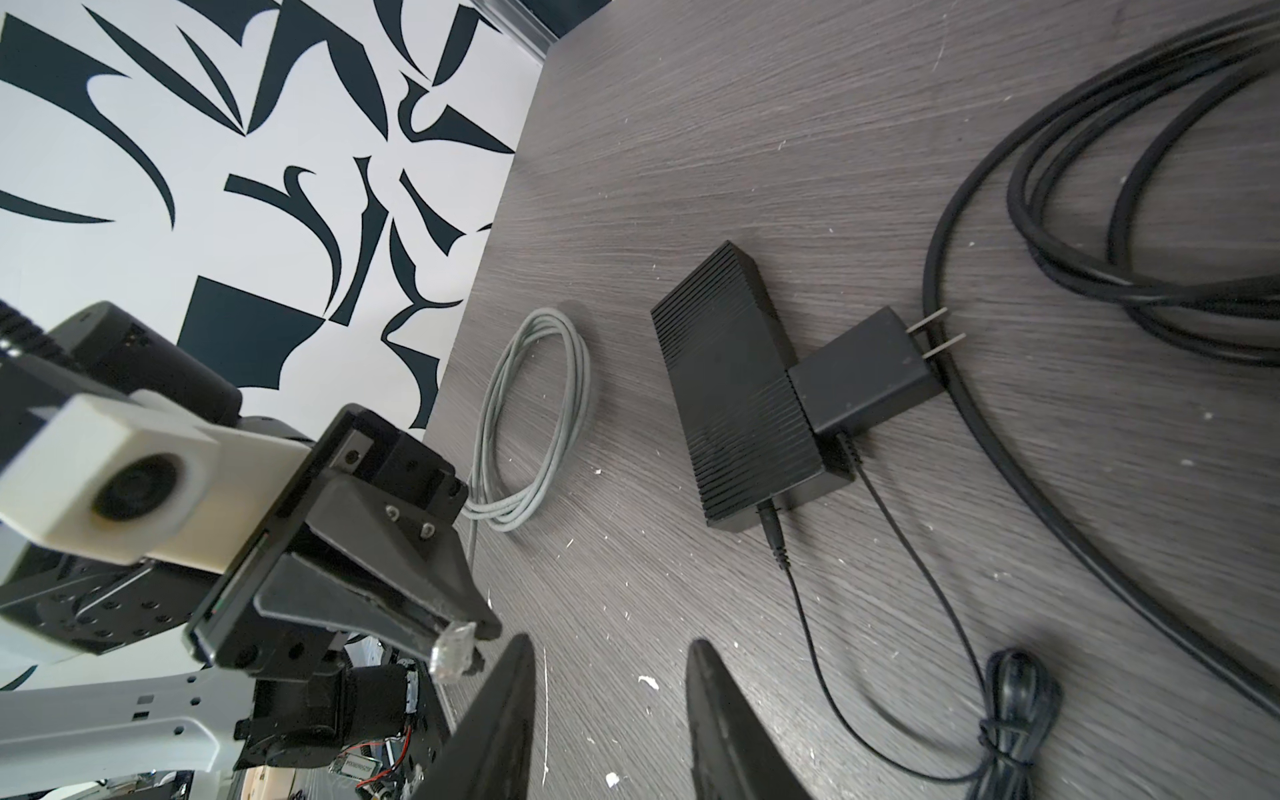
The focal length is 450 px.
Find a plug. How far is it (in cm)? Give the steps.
Location: (869, 376)
Opposite edges: (859, 324), (903, 411)
Size in pixels = √((903 − 859)² + (411 − 324)²) = 97 px
Physical size ≈ 3.9 cm
Distance from the camera = focal length × physical size ÷ size in pixels = 450 × 3.9 ÷ 97 = 18.1 cm
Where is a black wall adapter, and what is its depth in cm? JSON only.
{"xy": [767, 409], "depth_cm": 21.8}
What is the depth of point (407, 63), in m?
0.612
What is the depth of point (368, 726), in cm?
41.9
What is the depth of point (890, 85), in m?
0.238
